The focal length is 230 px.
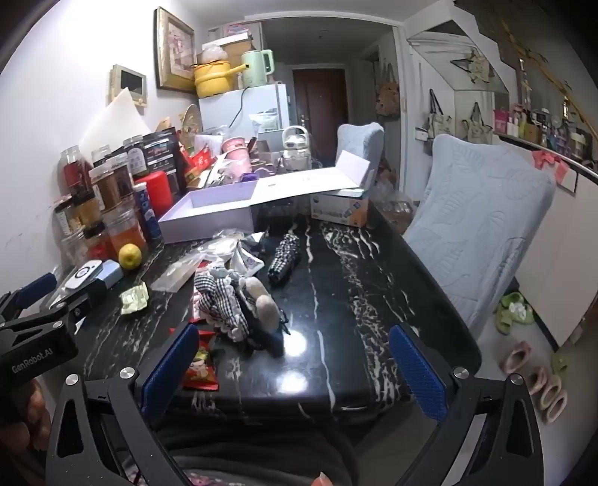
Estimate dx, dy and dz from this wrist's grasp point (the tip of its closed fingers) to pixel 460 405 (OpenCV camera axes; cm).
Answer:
(4.9, 0.9, -8.5)

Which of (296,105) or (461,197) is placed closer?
(461,197)

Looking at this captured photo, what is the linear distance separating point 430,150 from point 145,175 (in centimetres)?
229.3

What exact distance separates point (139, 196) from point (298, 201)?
40.3cm

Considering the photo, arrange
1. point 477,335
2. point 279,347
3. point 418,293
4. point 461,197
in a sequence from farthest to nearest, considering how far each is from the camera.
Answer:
point 461,197, point 477,335, point 418,293, point 279,347

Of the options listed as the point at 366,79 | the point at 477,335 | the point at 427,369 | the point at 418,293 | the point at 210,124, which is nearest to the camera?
the point at 427,369

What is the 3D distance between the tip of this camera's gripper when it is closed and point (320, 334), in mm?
134

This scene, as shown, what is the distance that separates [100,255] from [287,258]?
16.98 inches

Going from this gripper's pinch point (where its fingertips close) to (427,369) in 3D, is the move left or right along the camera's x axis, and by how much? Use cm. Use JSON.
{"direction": "right", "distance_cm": 4.9}

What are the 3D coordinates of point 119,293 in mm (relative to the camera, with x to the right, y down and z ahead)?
(-327, 72, 338)

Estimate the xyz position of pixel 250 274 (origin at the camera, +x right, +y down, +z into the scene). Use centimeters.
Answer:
(-5.8, 2.6, 30.7)

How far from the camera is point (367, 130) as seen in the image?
0.82m

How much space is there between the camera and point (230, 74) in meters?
0.96

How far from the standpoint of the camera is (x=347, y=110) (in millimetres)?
3428

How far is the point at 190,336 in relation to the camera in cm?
9.8

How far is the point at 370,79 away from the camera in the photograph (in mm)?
2526

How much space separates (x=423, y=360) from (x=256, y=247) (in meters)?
0.33

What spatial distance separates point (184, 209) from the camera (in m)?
0.60

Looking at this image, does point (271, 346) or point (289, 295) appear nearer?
point (271, 346)

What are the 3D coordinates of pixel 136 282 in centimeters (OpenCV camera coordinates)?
(-30.2, 5.2, 36.4)

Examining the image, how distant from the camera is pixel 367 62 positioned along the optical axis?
2406 mm

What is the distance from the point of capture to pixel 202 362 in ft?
0.66

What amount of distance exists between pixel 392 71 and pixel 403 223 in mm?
1635

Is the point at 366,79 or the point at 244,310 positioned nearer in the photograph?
the point at 244,310

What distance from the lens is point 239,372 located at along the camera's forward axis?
0.21 metres

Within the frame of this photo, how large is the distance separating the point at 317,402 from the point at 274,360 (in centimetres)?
6.6

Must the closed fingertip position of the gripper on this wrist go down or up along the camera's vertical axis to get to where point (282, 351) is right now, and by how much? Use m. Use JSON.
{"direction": "down", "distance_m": 0.068}
